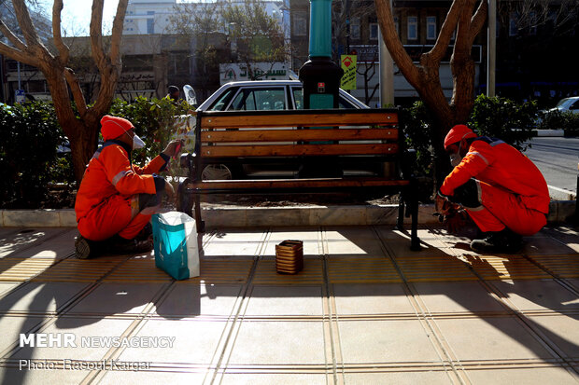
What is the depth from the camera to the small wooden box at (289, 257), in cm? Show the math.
Opposite edges: (289, 239), (289, 274)
Actual size parallel to the image plane ≈ 27.9 cm
Size in pixels = 274 − 239 = 35 px
Focal length ≈ 530 px
Distance = focal length × actual size / size in pixels = 530 × 27.9 / 35 = 422.5 cm
